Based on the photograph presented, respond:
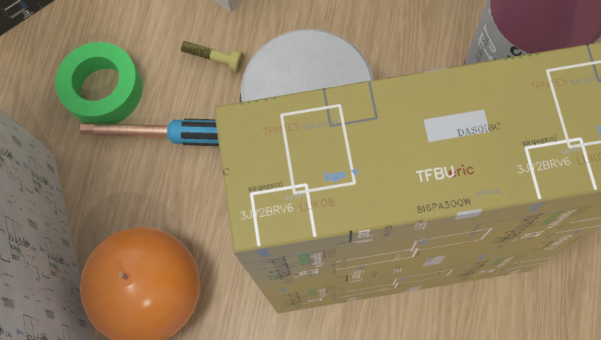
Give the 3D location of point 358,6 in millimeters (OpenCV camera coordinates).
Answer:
(41, -115, 505)

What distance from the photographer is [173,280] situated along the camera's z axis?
1.306 feet

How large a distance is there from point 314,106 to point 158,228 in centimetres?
22.9

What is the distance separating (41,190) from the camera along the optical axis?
0.432 metres

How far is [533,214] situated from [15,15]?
38.9 centimetres

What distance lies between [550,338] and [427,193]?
227 millimetres

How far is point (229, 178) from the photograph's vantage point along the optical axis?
25.9cm

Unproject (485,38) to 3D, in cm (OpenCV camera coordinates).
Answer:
(10.0, -7.1, 38.8)

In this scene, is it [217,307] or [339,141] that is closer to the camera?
[339,141]

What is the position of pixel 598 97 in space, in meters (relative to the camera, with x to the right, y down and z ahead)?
(0.108, -0.026, 0.262)

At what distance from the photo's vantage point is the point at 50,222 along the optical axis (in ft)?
1.414

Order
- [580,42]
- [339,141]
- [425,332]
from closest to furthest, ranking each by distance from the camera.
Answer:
1. [339,141]
2. [580,42]
3. [425,332]

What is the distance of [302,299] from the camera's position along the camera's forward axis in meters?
0.398

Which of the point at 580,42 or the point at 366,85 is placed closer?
the point at 366,85

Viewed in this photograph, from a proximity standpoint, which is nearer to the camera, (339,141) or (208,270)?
(339,141)

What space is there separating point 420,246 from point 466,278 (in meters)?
0.138

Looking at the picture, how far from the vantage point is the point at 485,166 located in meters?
0.256

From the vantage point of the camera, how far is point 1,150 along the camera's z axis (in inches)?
15.20

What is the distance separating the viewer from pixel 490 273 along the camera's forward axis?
42.4cm

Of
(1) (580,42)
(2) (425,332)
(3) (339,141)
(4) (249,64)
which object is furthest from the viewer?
(2) (425,332)

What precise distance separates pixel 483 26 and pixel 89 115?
253mm

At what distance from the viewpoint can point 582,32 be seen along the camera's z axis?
0.339 metres

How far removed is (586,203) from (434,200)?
0.203 ft
